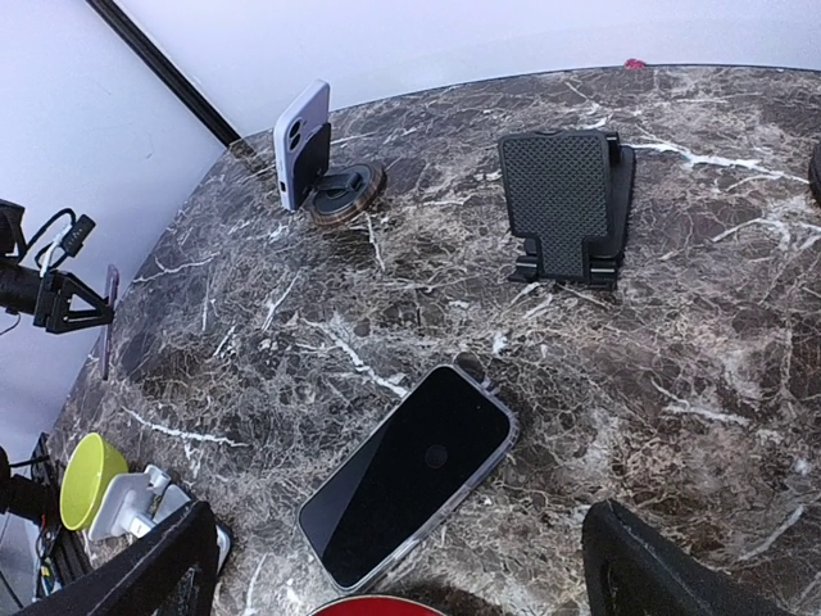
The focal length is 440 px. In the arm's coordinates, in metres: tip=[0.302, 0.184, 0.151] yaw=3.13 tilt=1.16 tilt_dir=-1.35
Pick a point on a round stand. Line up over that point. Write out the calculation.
Round stand: pixel (349, 190)
Going straight down, the gripper lands at: (531, 559)
Offset right in the image: about -0.125 m
Offset up in the image: about 0.352 m
Image right, in the arm's axes = (cos(yaw), sin(yaw)) = (cos(3.13), sin(3.13)) = (-1.000, 0.012)
Image up, in the arm's axes = (-sin(yaw), cos(yaw)) = (-0.012, -1.000)
Move = offset right * image right + offset up * image up = -0.125 * (-1.000, 0.012) + 0.352 * (-0.012, -1.000) = (0.121, -0.353) m
Target = tip + move = (0.302, 0.184) + (0.121, -0.353) = (0.423, -0.169) m
Length of the move = sqrt(0.121^2 + (-0.353)^2) = 0.373 m
Lined up already (within 0.02 m)? 0.373 >= 0.02, so no
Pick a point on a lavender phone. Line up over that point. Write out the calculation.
Lavender phone: pixel (302, 144)
Going straight down, the gripper lands at: (531, 559)
Offset right in the image: about -0.130 m
Offset up in the image: about 0.341 m
Image right, in the arm's axes = (cos(yaw), sin(yaw)) = (cos(3.13), sin(3.13)) = (-1.000, 0.012)
Image up, in the arm's axes = (-sin(yaw), cos(yaw)) = (-0.012, -1.000)
Move = offset right * image right + offset up * image up = -0.130 * (-1.000, 0.012) + 0.341 * (-0.012, -1.000) = (0.126, -0.343) m
Target = tip + move = (0.302, 0.184) + (0.126, -0.343) = (0.428, -0.159) m
Length of the move = sqrt(0.126^2 + (-0.343)^2) = 0.365 m
Lined up already (within 0.02 m)? 0.365 >= 0.02, so no
